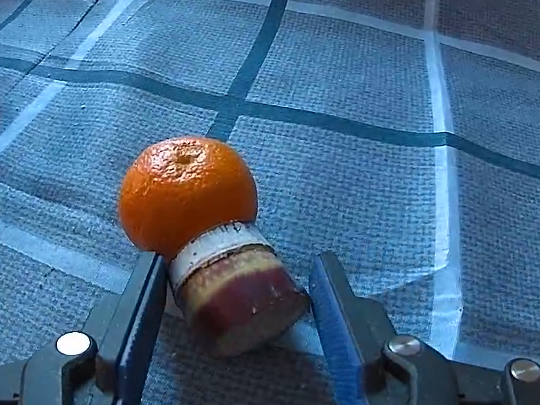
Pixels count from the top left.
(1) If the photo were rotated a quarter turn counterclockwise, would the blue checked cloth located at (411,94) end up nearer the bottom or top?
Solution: top
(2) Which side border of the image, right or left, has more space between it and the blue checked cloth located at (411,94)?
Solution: left
